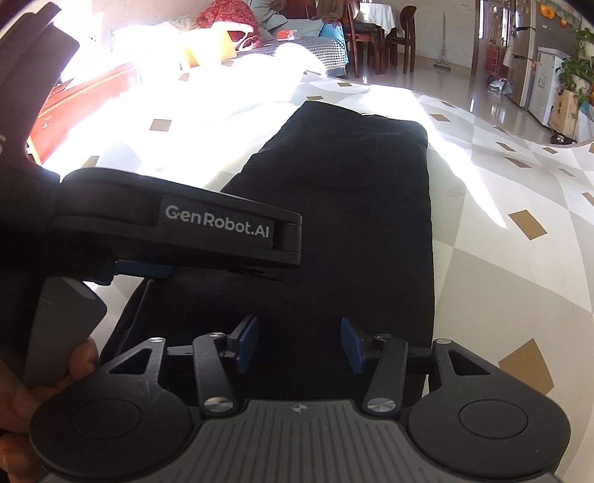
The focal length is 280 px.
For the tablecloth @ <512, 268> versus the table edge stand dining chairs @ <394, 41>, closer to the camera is the tablecloth.
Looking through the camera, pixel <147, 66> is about 64.2cm away.
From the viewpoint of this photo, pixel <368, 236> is 20.5cm away.
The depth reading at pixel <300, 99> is 66.1cm.
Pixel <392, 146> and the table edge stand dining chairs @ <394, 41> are 288.4cm apart.
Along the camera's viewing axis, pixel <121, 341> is 13.4cm out.
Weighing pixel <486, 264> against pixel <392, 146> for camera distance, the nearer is pixel <486, 264>.
